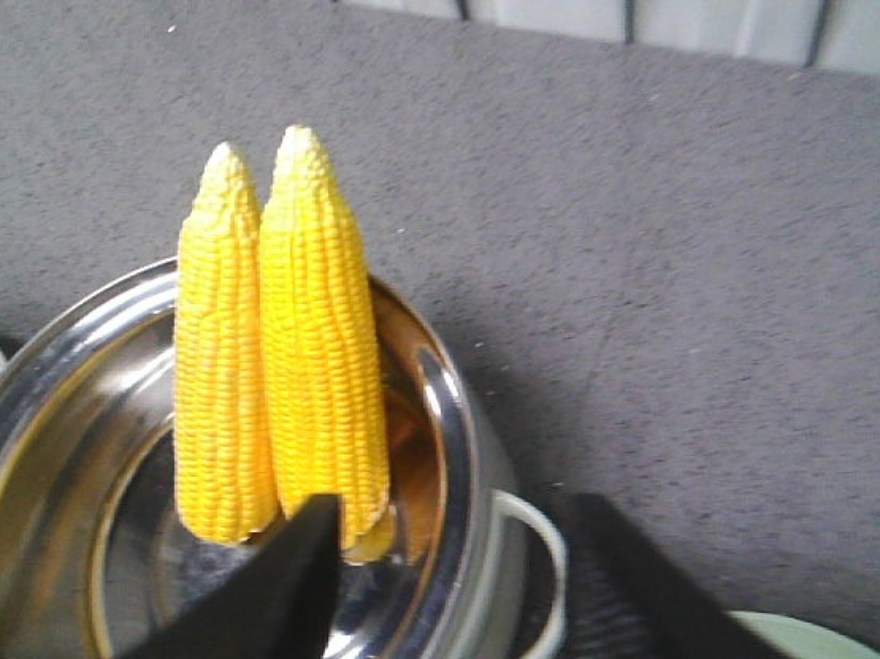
the green plate at x=830, y=653–the corn at x=227, y=499 distance - 10.6 inches.
the green plate distance from lens - 13.1 inches.
object width the corn at x=227, y=499 - 1.5 inches.
longest side of the corn at x=227, y=499 - 6.6 inches.
